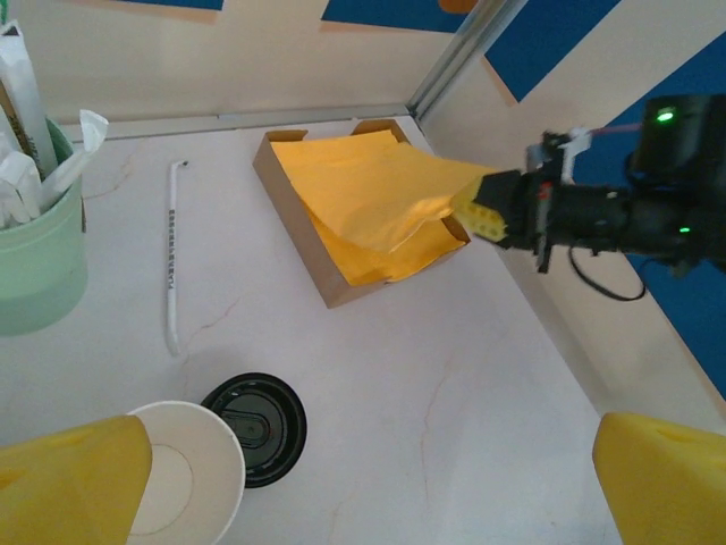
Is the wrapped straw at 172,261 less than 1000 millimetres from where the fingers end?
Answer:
yep
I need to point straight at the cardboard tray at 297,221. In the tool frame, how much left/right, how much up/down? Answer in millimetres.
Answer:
left: 78 millimetres and down: 94 millimetres
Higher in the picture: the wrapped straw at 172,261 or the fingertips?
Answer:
the wrapped straw at 172,261
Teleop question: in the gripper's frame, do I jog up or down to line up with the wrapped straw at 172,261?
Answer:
down
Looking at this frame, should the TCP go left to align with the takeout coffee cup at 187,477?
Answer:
yep
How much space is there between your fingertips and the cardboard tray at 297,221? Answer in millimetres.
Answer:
roughly 421 millimetres
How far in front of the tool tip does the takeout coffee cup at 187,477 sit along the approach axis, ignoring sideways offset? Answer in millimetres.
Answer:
roughly 167 millimetres
